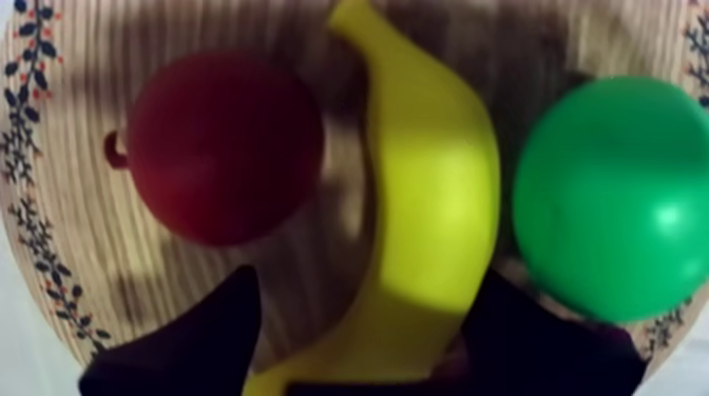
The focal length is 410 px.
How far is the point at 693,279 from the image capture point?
73 millimetres

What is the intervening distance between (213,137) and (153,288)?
99 millimetres

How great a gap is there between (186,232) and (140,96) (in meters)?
0.034

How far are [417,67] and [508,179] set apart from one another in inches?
2.20

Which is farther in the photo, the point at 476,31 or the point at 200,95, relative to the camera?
the point at 476,31

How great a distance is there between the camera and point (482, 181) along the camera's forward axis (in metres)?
0.097

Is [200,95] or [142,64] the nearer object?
[200,95]

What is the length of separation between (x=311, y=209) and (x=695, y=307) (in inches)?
7.52

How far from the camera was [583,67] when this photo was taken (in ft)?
0.377

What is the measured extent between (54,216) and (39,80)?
5.4cm

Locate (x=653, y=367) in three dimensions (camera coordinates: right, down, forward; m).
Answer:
(0.158, 0.088, 0.159)

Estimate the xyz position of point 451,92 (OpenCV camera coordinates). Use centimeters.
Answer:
(2.4, -2.7, 9.7)

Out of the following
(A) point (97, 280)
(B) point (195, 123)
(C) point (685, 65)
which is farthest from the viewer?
(A) point (97, 280)

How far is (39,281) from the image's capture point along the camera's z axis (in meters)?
0.140

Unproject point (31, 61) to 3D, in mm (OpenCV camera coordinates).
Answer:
(-116, -50, 106)

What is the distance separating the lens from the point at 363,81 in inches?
4.71

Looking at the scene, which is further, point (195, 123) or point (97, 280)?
point (97, 280)

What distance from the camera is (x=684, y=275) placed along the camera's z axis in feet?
0.238

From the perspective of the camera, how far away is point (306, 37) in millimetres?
114

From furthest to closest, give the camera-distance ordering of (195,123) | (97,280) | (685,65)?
1. (97,280)
2. (685,65)
3. (195,123)

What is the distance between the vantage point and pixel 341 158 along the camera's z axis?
0.427 ft

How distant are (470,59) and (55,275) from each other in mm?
183

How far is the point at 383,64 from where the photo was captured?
0.327ft
